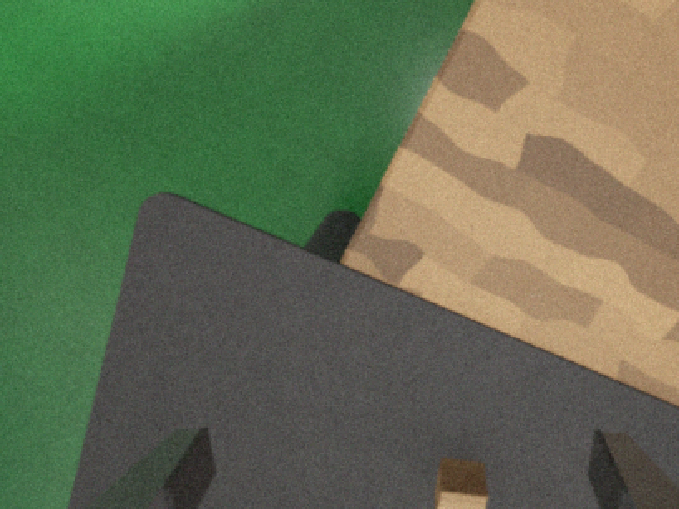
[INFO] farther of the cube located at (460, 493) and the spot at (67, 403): spot at (67, 403)
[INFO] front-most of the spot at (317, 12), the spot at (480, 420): spot at (480, 420)
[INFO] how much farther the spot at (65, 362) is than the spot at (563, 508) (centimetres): 104.0
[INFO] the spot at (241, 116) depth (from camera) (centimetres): 97.6
